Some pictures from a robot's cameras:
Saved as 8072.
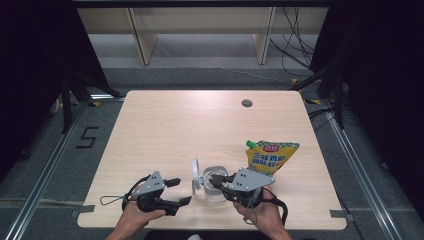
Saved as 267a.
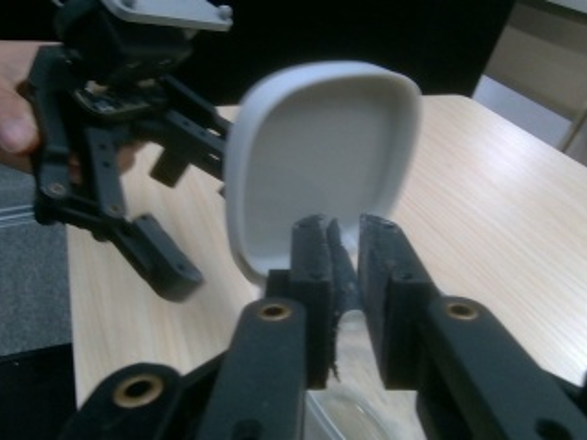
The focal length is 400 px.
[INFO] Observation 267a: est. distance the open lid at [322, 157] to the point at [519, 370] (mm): 101
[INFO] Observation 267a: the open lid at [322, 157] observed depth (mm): 143
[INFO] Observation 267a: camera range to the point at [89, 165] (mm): 184
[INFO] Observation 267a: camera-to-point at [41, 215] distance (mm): 165
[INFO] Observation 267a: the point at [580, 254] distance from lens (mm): 356
